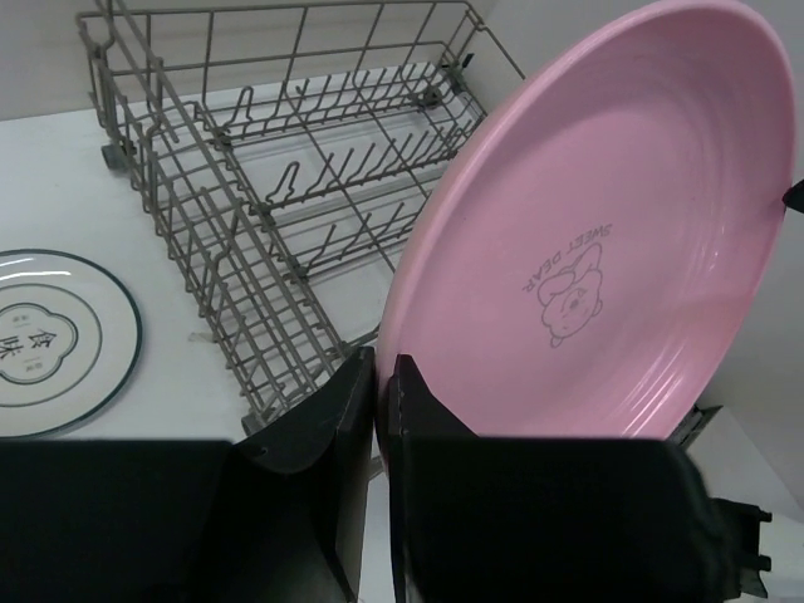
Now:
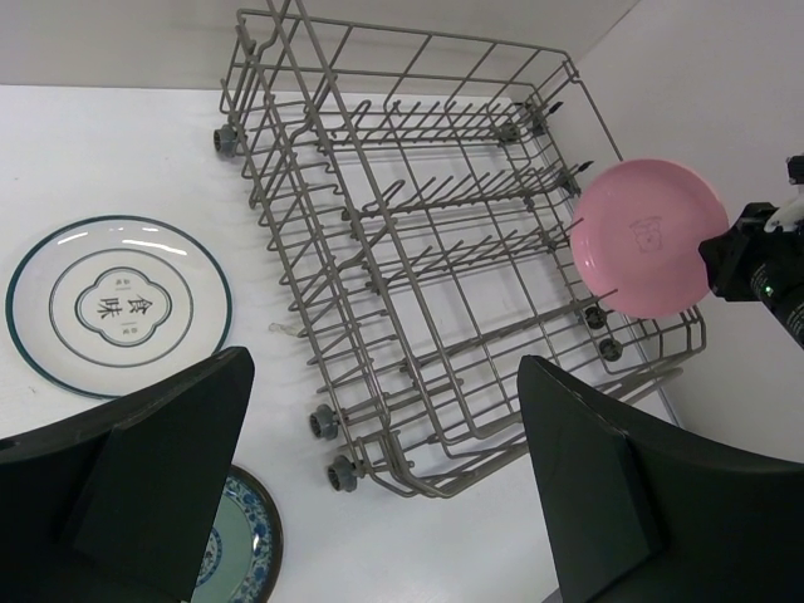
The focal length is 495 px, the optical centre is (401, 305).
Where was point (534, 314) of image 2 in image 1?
hidden
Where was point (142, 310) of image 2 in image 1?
[45, 344]
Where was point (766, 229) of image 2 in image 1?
hidden
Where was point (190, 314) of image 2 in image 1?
[99, 339]
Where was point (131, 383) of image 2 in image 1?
[40, 421]
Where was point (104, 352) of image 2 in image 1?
[8, 393]
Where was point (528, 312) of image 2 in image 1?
hidden
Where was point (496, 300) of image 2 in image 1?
hidden
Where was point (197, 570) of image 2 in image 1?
on the gripper
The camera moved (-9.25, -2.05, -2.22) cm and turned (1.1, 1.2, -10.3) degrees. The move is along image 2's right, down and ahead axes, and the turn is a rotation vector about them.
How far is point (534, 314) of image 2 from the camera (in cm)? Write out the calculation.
Match in image 1: hidden, so can't triangulate
Depth ~ 68.5 cm
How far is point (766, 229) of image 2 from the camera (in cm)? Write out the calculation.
Match in image 1: hidden, so can't triangulate
Depth ~ 44.2 cm
